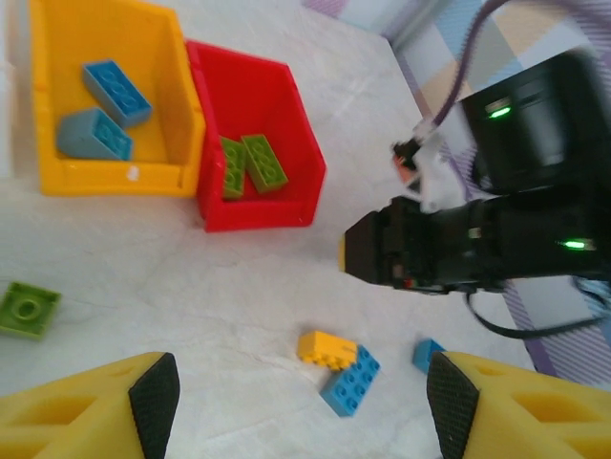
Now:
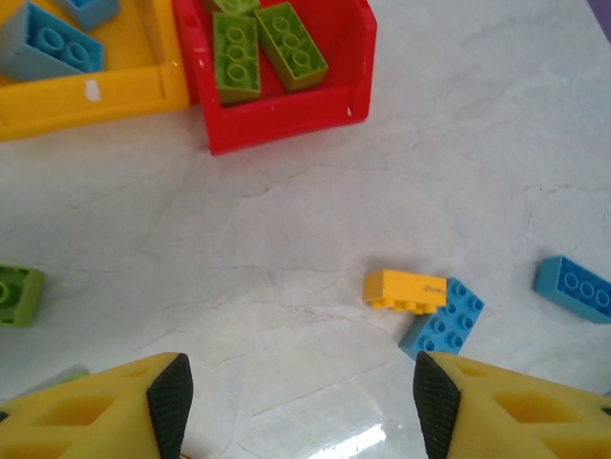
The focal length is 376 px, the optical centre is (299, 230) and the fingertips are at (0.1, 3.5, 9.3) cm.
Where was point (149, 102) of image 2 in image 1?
[169, 188]
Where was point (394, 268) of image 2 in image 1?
[323, 331]
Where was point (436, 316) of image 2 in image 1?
[348, 370]
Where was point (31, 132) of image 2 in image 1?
[80, 194]
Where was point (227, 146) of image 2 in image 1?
[218, 228]
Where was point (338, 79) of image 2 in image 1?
[296, 196]
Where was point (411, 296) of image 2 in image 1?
[333, 352]
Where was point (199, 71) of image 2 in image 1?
[215, 173]
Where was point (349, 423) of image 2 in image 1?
[280, 452]
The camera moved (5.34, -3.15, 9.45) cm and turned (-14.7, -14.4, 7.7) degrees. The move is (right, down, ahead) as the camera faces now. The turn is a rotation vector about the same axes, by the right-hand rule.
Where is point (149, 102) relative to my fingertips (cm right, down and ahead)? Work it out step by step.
Same point in image 1: (169, 188)
Lens distortion: small
With the camera's turn undone = (169, 188) rotated by (14.7, 14.4, -7.7) degrees = (253, 102)
Parallax in x = 253 − 149 = 104 px
Pixels from centre = 253 − 299 = -46 px
Depth = (focal length × move right − pixels from centre × move ahead) ÷ parallax = (376 × 5.34 − (-46) × 9.45) ÷ 104 = (2007.84 − (-434.7)) ÷ 104 = 2442.54 ÷ 104 = 23.5 cm
Right of the camera ≈ -9.5 cm
Down from the camera ≈ -8.1 cm
Offset = (right, down, depth) − fingertips = (-9.5, -8.1, 23.5) − (0.1, 3.5, 9.3) = (-9.6, -11.6, 14.2) cm
If I closed now, would that point be between the fingertips? no
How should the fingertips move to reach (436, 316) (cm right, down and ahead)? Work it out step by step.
Same point in image 1: (348, 370)
Lens distortion: small
With the camera's turn undone = (348, 370) rotated by (14.7, 14.4, -7.7) degrees = (456, 259)
Parallax in y = 259 − 316 = -57 px
Pixels from centre = 259 − 230 = 29 px
Depth = (focal length × move down − pixels from centre × move ahead) ÷ parallax = (376 × (-3.15) − 29 × 9.45) ÷ (-57) = (-1184.4 − 274.05) ÷ (-57) = -1458.45 ÷ (-57) = 25.6 cm
Right of the camera = (x − centre x) × depth ÷ focal length = (436 − 299) × 25.6 ÷ 376 = 9.3 cm
Down from the camera = (y − centre y) × depth ÷ focal length = (316 − 230) × 25.6 ÷ 376 = 5.9 cm
Offset = (right, down, depth) − fingertips = (9.3, 5.9, 25.6) − (0.1, 3.5, 9.3) = (9.2, 2.4, 16.3) cm
If I closed now, would that point be between the fingertips? no
